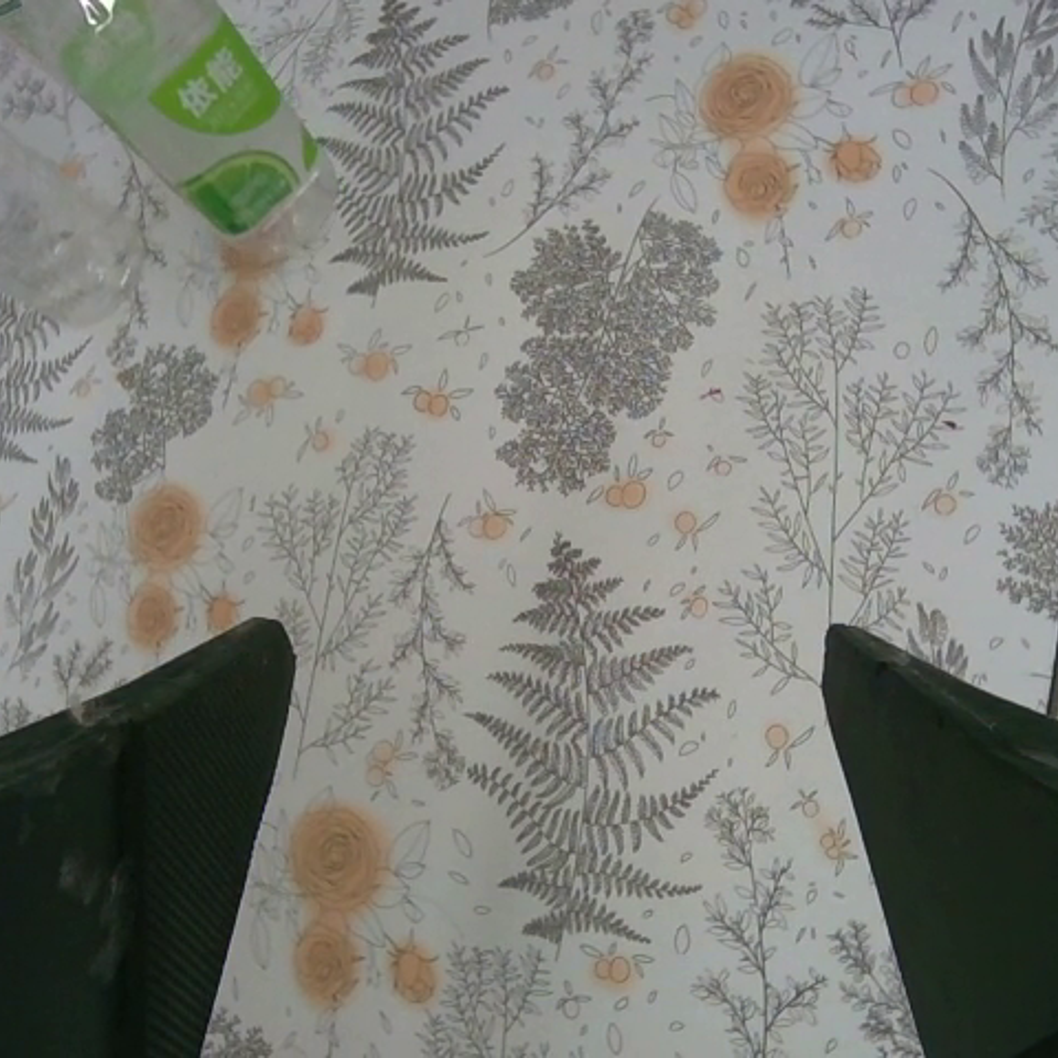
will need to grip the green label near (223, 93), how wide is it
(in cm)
4 centimetres.
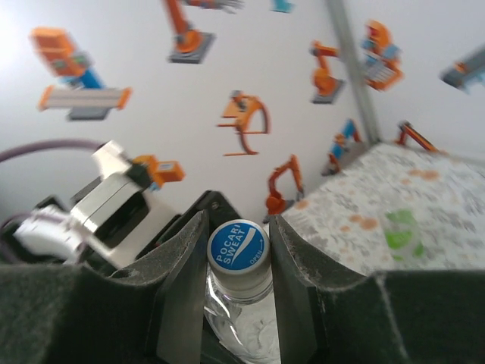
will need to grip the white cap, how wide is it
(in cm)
3 centimetres.
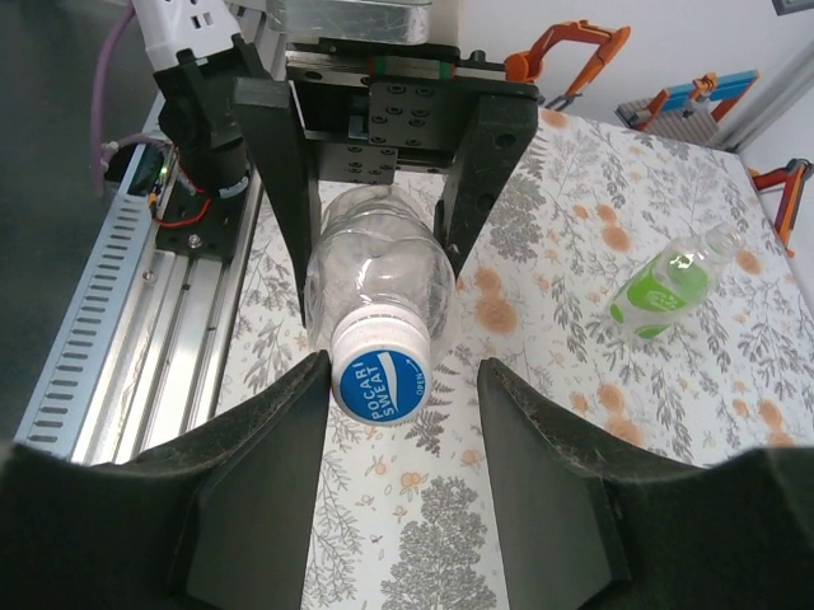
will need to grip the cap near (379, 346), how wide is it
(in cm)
3 centimetres.
